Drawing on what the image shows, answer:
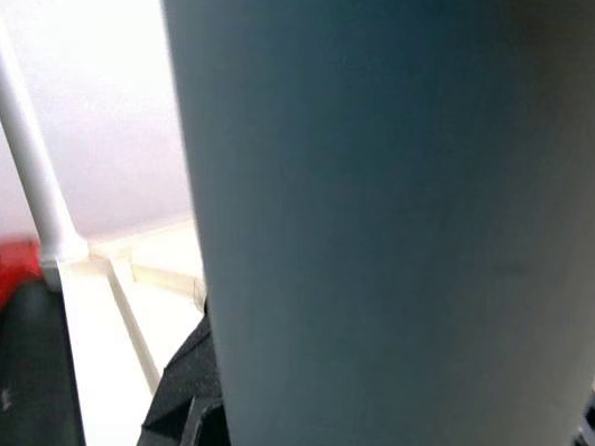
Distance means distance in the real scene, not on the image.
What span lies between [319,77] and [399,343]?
30 millimetres

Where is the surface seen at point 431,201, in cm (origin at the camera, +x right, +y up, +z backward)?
(1.3, 0.2, -4.3)

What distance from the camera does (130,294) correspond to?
44.8cm

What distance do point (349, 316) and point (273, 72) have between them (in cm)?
2.7

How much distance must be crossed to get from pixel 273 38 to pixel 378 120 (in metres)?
0.012

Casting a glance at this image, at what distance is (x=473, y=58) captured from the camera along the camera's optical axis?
0.038 m

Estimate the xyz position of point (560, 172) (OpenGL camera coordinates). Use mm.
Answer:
(25, 5, -42)

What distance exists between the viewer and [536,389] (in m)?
0.054

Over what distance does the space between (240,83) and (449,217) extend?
2.5 centimetres

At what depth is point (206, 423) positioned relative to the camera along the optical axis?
6.2 centimetres

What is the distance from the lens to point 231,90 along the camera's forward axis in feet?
0.151

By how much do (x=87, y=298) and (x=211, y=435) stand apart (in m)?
0.432

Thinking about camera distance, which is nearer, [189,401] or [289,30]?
[289,30]

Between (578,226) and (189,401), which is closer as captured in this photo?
(578,226)

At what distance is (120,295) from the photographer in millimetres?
448

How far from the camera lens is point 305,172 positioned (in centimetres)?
4.5

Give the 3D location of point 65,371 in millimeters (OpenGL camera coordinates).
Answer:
(-189, -121, -378)

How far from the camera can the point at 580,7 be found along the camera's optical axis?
0.037 meters

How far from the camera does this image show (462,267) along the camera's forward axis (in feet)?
0.149
